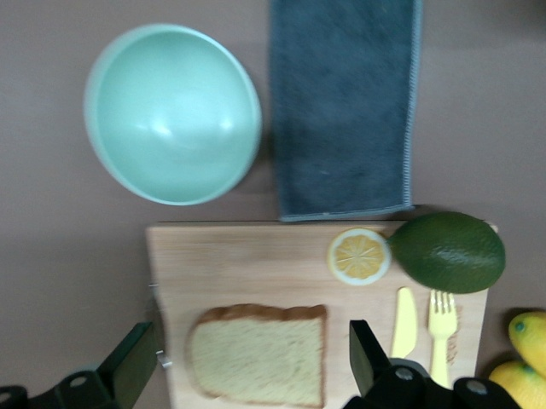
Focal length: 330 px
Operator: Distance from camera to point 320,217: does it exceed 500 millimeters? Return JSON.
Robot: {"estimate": false}
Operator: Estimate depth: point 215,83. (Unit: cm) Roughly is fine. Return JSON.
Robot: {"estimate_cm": 26}
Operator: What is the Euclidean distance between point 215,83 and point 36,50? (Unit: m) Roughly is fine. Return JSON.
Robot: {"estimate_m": 0.18}
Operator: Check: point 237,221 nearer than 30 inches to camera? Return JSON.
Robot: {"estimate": true}
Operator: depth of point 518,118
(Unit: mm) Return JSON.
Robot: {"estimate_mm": 280}
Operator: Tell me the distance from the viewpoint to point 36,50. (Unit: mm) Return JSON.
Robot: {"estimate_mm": 296}
